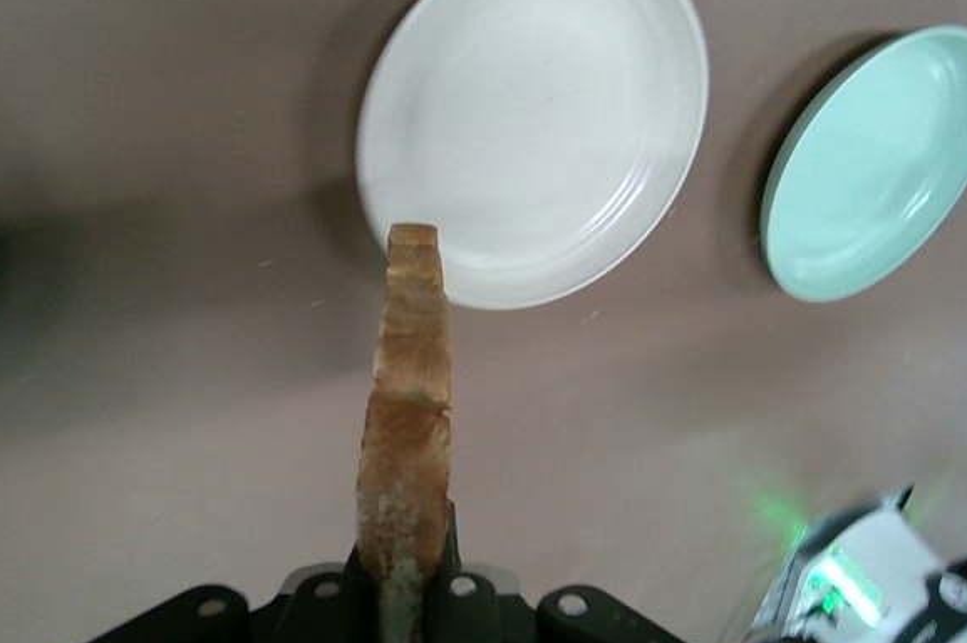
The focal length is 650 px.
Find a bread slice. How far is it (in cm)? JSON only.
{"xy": [409, 387], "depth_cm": 13.8}
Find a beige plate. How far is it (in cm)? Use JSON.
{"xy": [538, 102], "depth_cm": 34.2}
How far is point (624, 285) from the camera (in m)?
0.449
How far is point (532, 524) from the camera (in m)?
0.552
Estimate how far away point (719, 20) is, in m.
0.369
